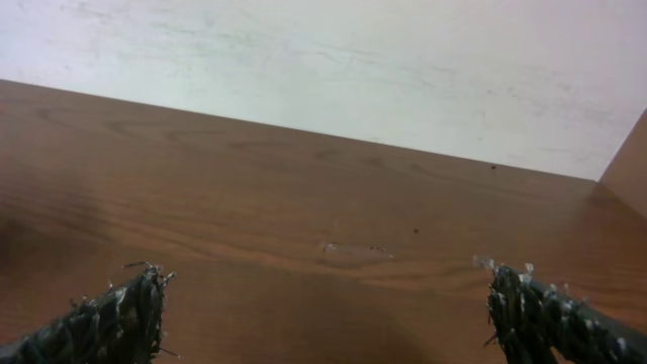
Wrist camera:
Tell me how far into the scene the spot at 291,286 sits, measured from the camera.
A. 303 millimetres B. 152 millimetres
A
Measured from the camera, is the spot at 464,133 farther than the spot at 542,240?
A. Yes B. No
A
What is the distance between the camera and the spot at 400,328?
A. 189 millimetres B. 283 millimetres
B
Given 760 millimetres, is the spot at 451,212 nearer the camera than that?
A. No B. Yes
B
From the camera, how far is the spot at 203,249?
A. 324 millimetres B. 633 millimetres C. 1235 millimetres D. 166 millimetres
A
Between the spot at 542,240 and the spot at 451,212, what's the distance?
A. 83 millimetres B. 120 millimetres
B
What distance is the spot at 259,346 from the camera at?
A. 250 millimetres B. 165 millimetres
A
